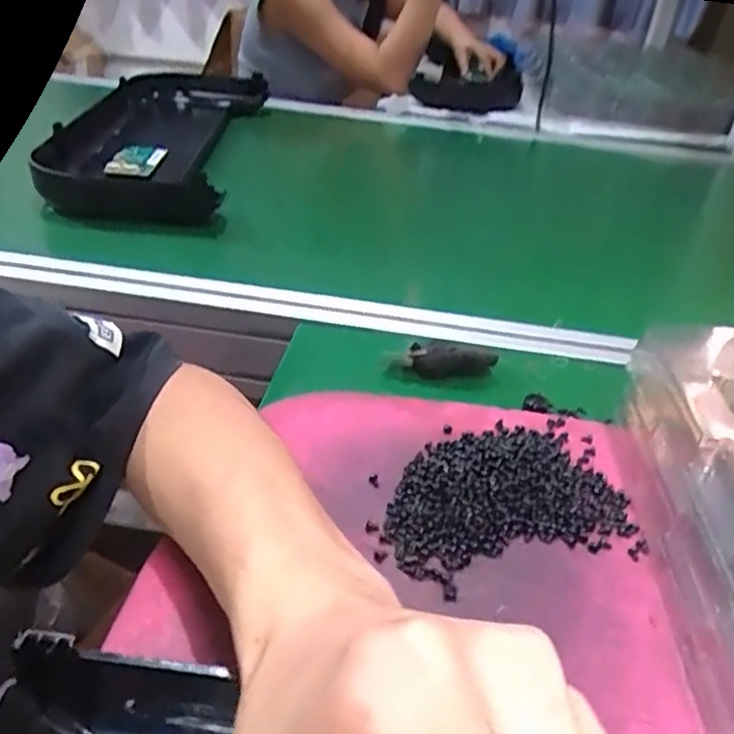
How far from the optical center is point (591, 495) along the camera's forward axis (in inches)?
13.81

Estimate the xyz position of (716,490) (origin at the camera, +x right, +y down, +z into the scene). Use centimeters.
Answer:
(14.8, 5.2, 28.8)

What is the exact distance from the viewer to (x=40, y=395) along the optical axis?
0.944 ft

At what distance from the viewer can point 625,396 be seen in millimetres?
410

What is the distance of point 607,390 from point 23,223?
0.563 m

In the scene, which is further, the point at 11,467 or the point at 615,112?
the point at 615,112

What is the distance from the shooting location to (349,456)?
0.371 m

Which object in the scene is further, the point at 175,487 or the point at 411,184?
the point at 411,184

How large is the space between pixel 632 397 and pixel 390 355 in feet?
0.514

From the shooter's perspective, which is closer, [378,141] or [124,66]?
[378,141]

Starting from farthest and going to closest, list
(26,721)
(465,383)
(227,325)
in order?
(227,325) → (465,383) → (26,721)

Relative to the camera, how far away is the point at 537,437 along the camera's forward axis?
1.265 feet

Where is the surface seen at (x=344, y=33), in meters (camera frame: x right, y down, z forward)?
(-0.042, -0.616, 1.260)

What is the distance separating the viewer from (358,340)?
0.483 metres

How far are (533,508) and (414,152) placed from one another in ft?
2.994

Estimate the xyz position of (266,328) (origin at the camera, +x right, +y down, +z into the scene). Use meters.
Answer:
(-0.076, -0.030, 0.520)

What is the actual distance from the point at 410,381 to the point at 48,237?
1.398 ft

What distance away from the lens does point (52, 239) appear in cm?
66.9

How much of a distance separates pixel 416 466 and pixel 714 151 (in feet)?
2.733

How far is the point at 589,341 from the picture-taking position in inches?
19.76

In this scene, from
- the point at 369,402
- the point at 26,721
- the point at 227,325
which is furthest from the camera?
the point at 227,325

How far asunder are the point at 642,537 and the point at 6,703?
10.85 inches

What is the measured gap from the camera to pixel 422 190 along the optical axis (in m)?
1.175
